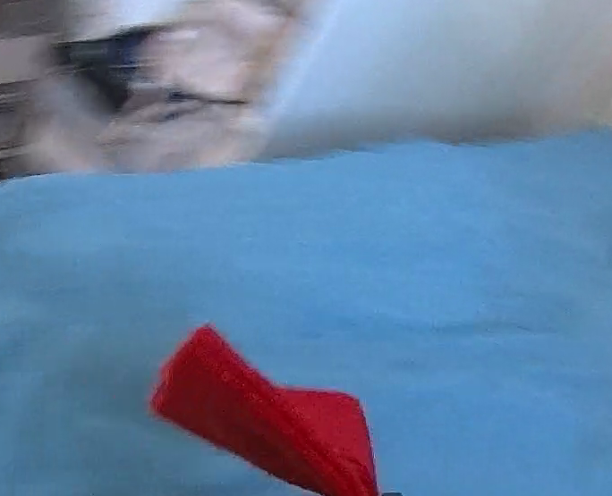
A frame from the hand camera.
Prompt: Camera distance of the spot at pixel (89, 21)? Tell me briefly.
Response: The spot at pixel (89, 21) lies at roughly 832 millimetres from the camera.

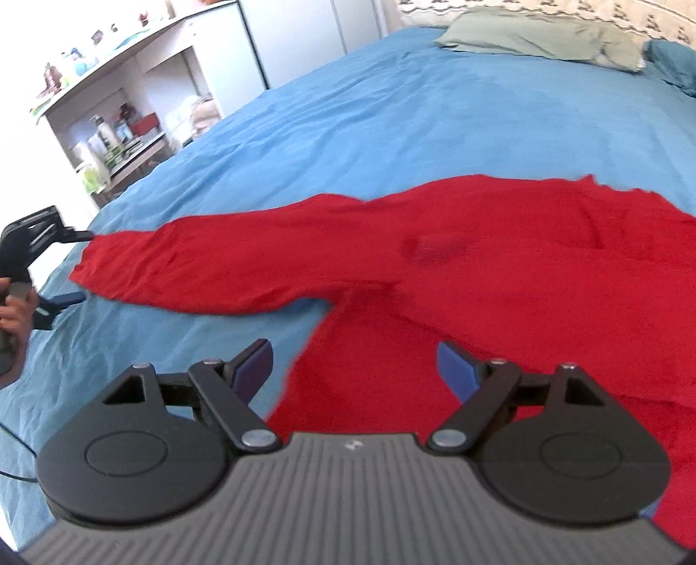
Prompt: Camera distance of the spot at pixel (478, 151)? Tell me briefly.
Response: The spot at pixel (478, 151) lies at roughly 375 millimetres from the camera.

